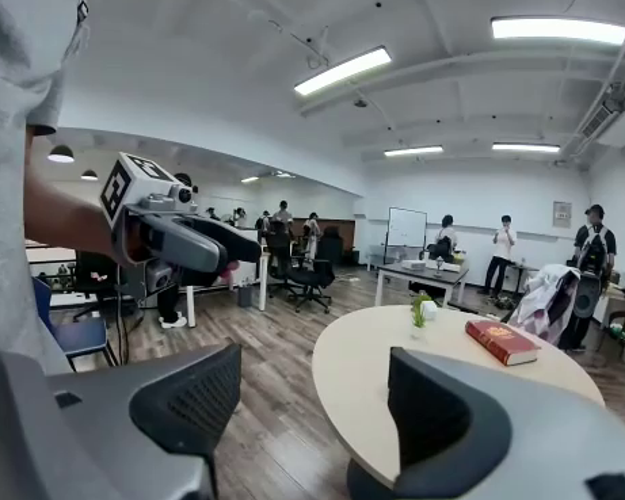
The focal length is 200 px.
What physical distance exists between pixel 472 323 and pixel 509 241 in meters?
4.444

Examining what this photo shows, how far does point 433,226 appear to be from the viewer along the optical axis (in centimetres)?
485.6

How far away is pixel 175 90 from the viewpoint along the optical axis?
2.158 meters

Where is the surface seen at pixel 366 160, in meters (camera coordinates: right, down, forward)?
(1.564, -2.600, 5.537)

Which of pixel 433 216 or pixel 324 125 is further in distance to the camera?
pixel 433 216

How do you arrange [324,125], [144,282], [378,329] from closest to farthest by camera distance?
1. [144,282]
2. [378,329]
3. [324,125]

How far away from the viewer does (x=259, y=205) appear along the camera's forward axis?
5.971 meters

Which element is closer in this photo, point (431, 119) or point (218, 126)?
point (218, 126)

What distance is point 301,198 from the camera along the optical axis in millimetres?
6178

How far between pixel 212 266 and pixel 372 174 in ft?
21.026

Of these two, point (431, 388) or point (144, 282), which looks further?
point (144, 282)

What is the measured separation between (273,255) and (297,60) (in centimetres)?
300.9

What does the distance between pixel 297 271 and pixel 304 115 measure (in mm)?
3196

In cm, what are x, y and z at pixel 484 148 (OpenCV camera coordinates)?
(391.3, -232.0, 351.5)

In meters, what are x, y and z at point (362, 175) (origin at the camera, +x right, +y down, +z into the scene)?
(1.455, -2.177, 5.662)

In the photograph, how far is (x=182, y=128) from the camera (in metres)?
2.387

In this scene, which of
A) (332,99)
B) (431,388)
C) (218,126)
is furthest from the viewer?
(332,99)

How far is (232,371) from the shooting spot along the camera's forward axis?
80mm

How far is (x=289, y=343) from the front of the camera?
190.1 cm

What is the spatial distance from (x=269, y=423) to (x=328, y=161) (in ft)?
15.782

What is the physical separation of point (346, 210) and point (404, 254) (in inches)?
82.46

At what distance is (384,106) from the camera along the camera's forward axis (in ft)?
10.726

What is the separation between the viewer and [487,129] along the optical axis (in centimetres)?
280.8
